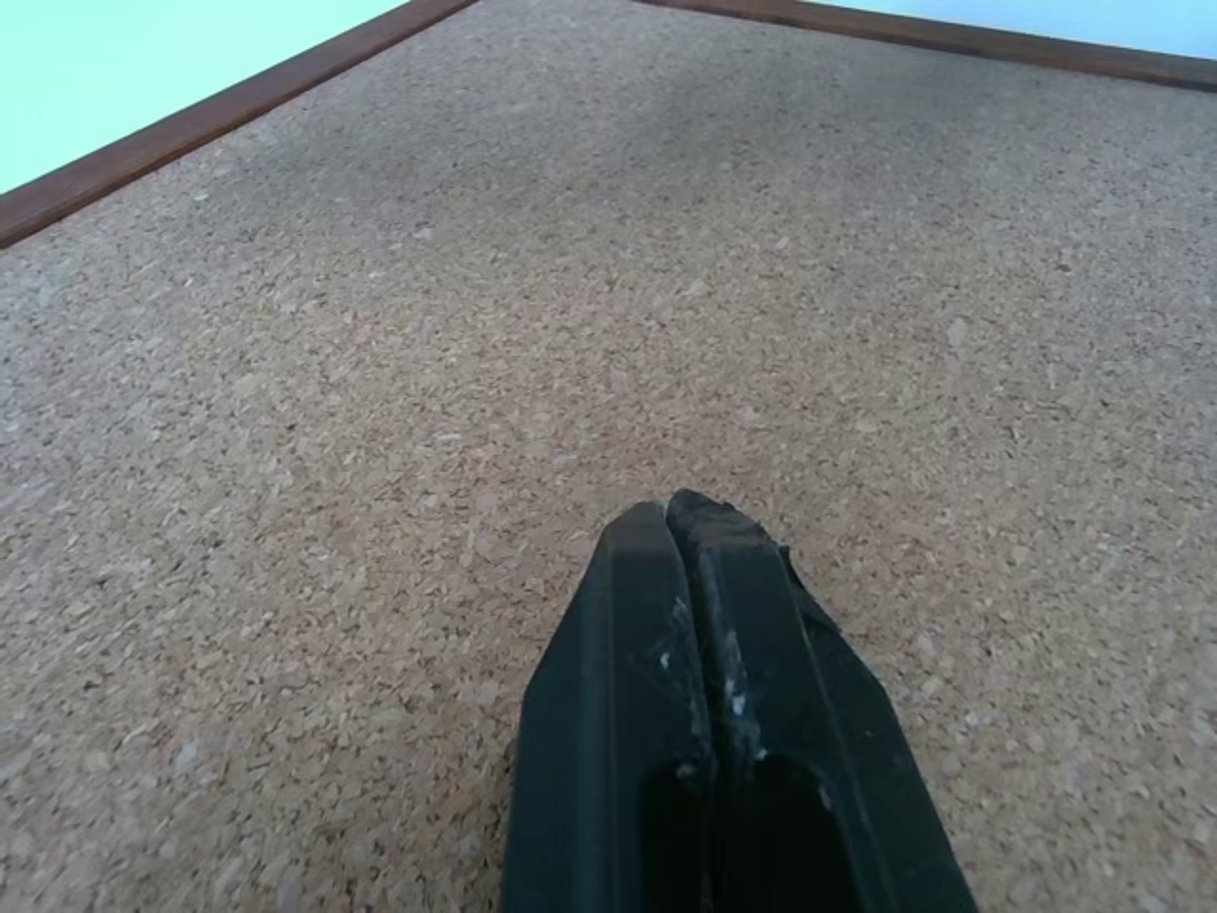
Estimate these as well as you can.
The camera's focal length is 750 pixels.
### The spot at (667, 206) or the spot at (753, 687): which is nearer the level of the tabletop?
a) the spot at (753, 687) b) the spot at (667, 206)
b

